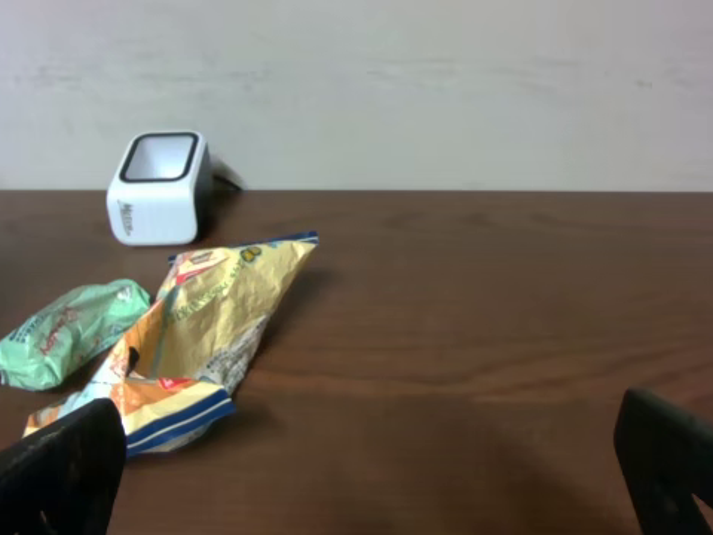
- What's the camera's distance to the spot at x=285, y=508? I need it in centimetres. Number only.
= 25.4
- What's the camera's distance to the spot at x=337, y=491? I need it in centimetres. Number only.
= 26.1
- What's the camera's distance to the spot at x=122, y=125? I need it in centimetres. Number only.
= 59.5
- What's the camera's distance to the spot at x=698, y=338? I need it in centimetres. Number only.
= 35.1
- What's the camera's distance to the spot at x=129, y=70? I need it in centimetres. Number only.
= 56.0
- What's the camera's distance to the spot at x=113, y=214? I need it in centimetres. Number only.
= 48.2
